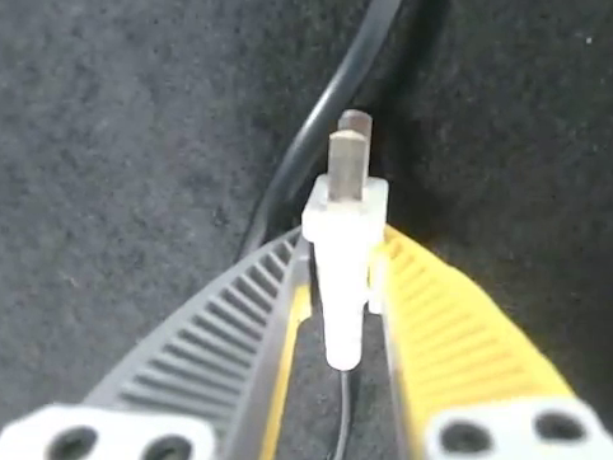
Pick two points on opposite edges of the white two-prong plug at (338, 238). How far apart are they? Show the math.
Physical size ≈ 1.4 cm
Edge pixels: (303, 232), (375, 245)
Size in the image = √((375 - 303)² + (245 - 232)²) = 73 px
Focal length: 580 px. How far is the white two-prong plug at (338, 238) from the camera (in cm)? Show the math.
Distance = focal length · physical size / size in the image = 580 · 1.4 / 73 = 11.1 cm
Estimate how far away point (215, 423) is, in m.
0.07
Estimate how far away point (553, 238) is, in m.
0.13
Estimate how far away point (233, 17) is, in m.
0.12
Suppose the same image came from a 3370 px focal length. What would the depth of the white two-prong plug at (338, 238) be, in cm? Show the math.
Distance = focal length · physical size / size in the image = 3370 · 1.4 / 73 = 64.6 cm
